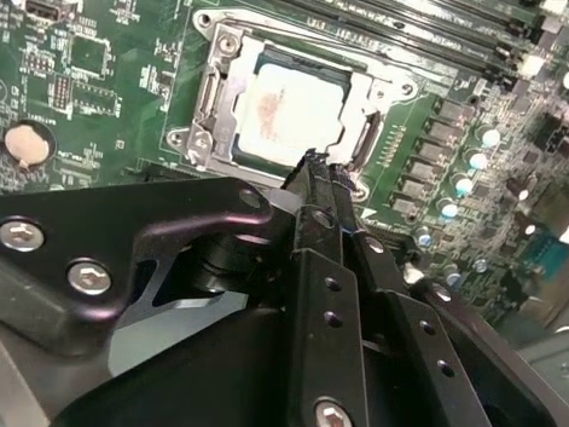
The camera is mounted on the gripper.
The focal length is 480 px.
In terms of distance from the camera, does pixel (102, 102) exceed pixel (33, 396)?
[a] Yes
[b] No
a
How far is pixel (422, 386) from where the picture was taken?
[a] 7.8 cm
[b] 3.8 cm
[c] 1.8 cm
a
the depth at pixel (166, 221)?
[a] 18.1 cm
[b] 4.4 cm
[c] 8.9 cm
c
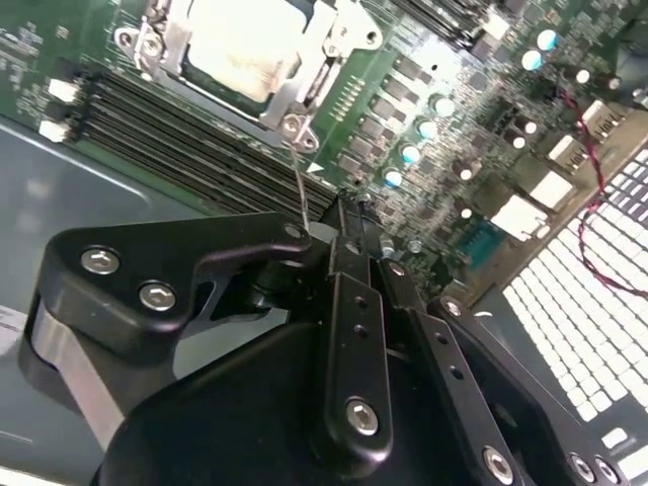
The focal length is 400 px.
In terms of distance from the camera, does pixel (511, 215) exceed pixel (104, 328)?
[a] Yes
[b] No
a
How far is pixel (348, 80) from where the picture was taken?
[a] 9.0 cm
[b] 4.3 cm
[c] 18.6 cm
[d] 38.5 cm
c
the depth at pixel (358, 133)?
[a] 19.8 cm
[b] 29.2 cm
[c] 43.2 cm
a
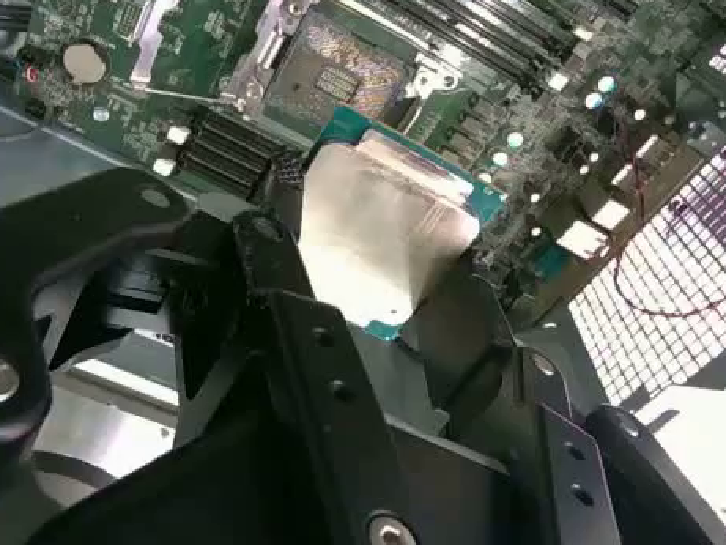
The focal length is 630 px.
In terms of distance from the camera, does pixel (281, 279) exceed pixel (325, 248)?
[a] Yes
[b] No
b
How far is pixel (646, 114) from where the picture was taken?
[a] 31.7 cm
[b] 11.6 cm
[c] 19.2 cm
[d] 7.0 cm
a
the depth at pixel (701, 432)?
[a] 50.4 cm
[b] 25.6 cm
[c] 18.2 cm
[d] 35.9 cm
b
